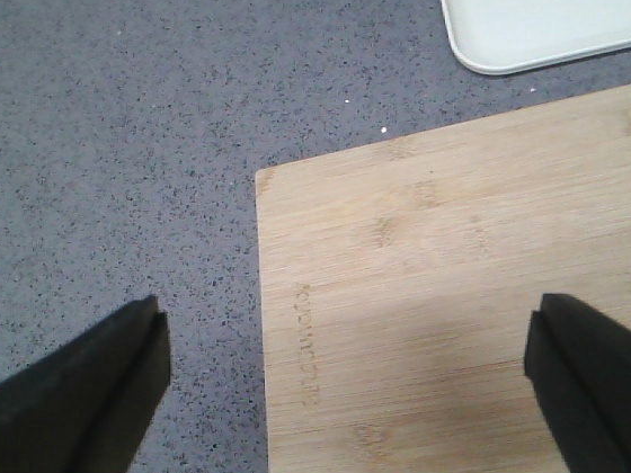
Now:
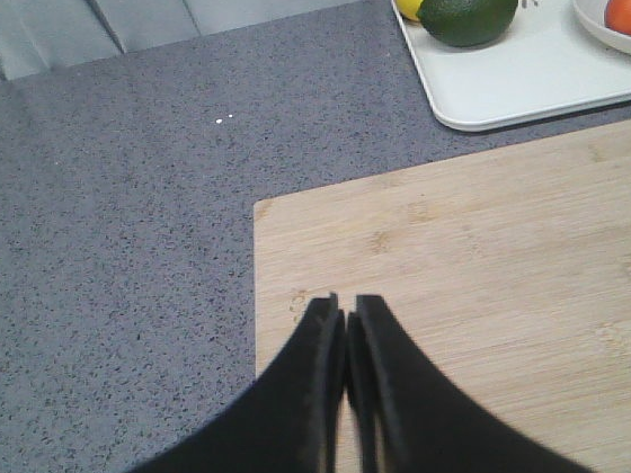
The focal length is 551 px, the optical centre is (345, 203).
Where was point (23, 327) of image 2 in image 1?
[48, 297]
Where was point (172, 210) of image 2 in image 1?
[174, 166]
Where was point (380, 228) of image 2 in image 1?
[384, 213]
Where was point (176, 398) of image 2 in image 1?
[195, 383]
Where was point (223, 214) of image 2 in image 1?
[225, 174]
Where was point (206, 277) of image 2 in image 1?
[214, 252]
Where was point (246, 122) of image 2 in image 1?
[242, 46]
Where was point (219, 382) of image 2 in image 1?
[233, 370]
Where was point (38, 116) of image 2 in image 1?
[22, 29]
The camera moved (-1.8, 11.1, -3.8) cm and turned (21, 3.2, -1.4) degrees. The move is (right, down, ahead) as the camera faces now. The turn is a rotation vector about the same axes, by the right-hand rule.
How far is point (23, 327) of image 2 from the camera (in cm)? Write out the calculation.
Same point in image 1: (48, 297)
Lens distortion: small
With the camera's turn undone = (48, 297) rotated by (-21, -3.2, 1.4) degrees = (-46, 528)
Shift in y = 528 - 327 = 201 px
Pixels from centre = 528 - 203 = 325 px
Depth = (focal length * move down - pixels from centre * move ahead) / shift = (551 * 11.1 - 325 * (-3.8)) / 201 = (6116.1 - (-1235)) / 201 = 7351.1 / 201 = 36.6 cm
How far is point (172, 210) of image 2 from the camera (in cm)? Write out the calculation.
Same point in image 1: (174, 166)
Lens distortion: small
With the camera's turn undone = (174, 166) rotated by (-21, -3.2, 1.4) degrees = (130, 370)
Shift in y = 370 - 210 = 160 px
Pixels from centre = 370 - 203 = 167 px
Depth = (focal length * move down - pixels from centre * move ahead) / shift = (551 * 11.1 - 167 * (-3.8)) / 160 = (6116.1 - (-634.6)) / 160 = 6750.7 / 160 = 42.2 cm
